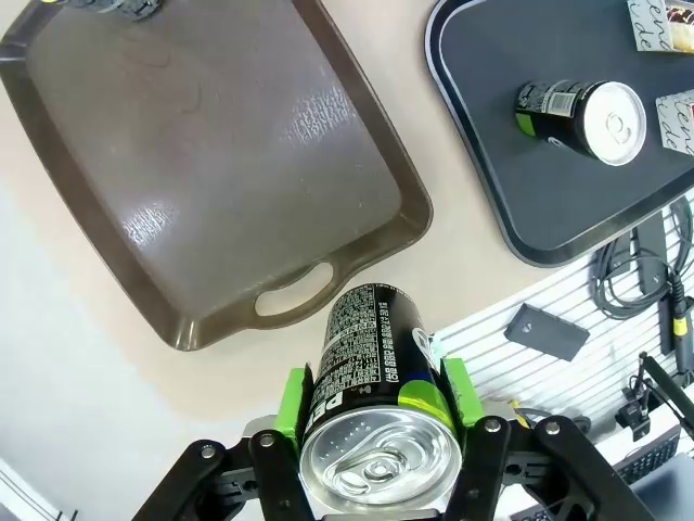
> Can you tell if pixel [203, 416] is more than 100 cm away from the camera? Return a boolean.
False
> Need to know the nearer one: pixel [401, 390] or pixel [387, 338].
Pixel [401, 390]
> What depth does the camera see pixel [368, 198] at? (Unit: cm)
32.6 cm
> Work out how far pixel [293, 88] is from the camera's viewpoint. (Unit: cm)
28.7 cm
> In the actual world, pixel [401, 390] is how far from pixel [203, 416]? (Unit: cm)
41.4 cm
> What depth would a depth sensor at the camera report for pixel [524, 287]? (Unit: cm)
36.6 cm
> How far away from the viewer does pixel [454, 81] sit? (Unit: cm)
28.6 cm
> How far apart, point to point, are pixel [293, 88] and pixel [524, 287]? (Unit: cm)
28.3 cm
